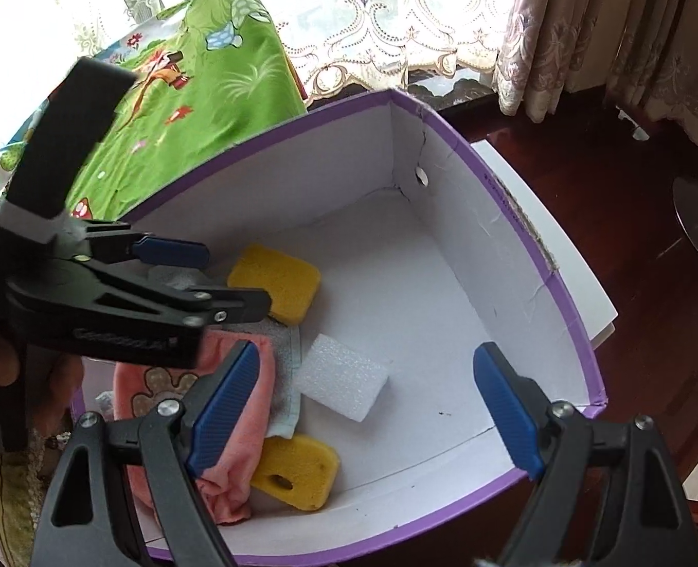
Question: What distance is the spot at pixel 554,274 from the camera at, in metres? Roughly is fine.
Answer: 0.13 m

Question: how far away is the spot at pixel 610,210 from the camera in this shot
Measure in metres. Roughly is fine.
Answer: 0.78 m

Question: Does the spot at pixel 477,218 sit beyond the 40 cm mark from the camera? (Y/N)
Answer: N

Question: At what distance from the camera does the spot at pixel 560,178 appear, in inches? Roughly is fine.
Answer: 34 in

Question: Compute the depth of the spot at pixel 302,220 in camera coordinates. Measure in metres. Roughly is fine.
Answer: 0.30 m

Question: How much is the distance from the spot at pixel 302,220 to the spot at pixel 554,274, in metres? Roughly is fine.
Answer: 0.23 m

